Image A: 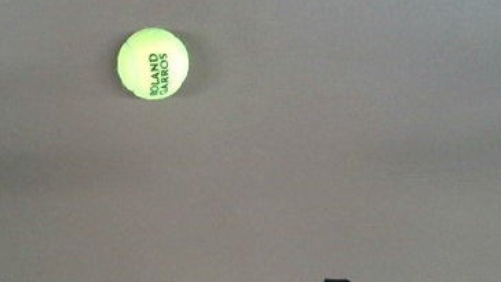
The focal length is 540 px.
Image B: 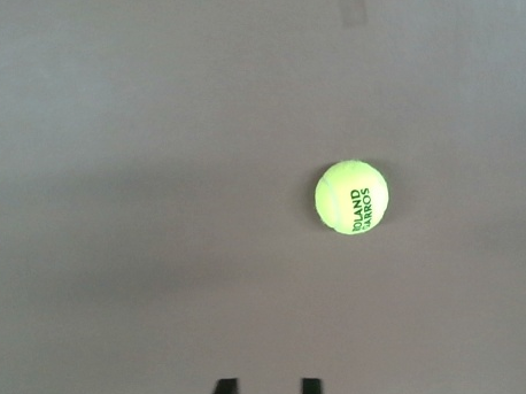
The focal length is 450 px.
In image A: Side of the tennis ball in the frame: left.
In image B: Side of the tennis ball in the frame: right.
